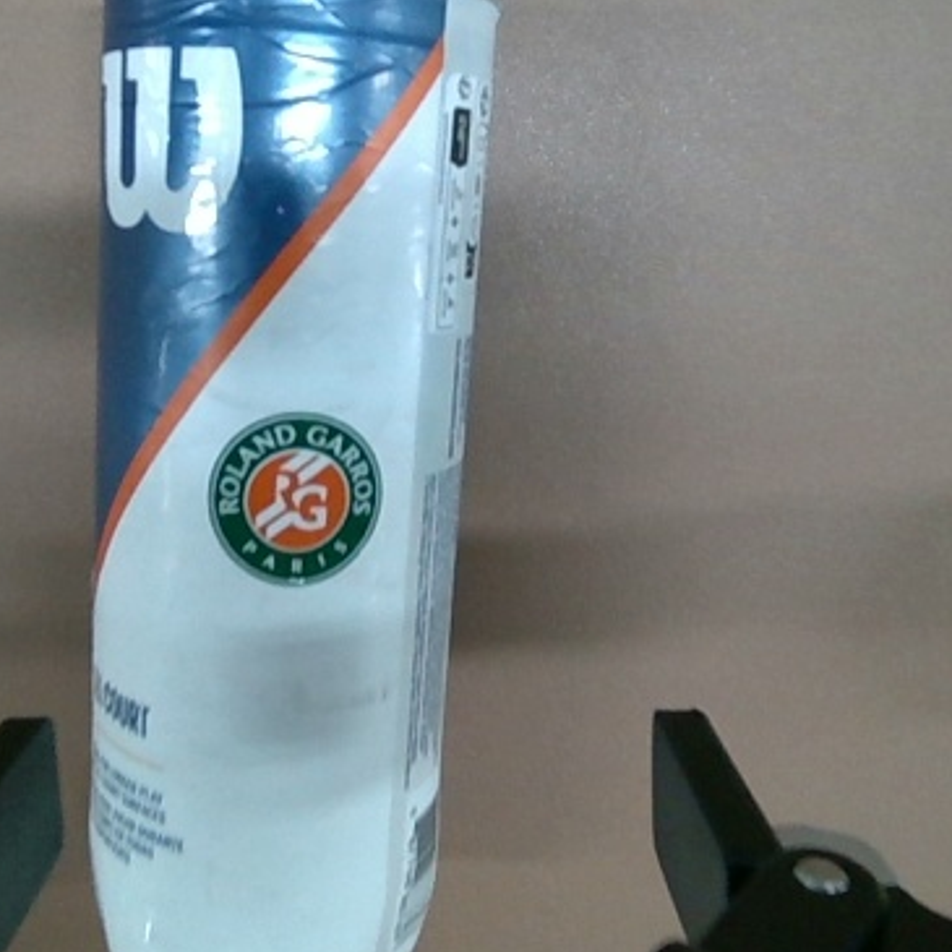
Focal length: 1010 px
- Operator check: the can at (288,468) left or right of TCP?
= left
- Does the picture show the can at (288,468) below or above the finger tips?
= above
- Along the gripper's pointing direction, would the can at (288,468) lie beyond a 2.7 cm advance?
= no
